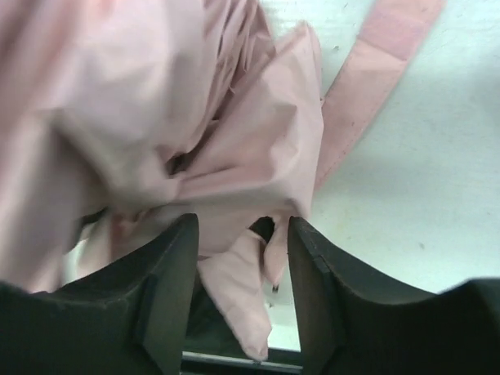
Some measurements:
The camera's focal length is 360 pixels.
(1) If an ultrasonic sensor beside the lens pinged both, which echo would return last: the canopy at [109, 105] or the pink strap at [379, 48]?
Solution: The pink strap.
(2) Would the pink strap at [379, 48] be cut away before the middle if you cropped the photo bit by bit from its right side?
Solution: Yes.
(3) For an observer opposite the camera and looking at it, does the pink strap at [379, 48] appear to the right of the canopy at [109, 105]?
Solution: No.
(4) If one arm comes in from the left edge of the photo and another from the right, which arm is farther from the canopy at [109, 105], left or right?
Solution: Right.
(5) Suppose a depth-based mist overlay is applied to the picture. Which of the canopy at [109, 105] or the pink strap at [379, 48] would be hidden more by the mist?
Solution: The pink strap.
